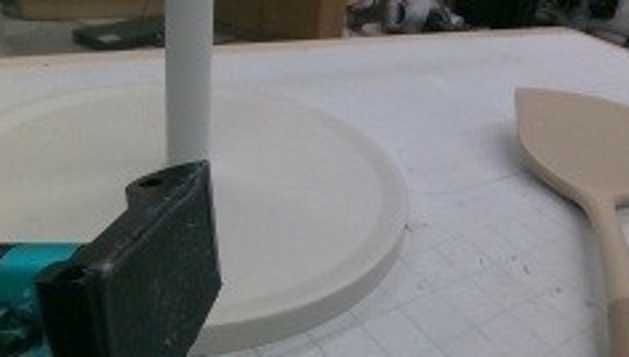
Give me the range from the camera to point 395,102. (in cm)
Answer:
About 41.8 centimeters from the camera.
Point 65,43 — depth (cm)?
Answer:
222.0 centimeters, roughly.
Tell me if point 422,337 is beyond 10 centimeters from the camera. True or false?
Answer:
True.
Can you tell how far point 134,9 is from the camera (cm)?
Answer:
Close to 245.5 centimeters.
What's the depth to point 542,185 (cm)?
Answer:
I'd say 33.2 centimeters.
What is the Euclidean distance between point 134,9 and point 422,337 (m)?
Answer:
Just about 2.485 meters.
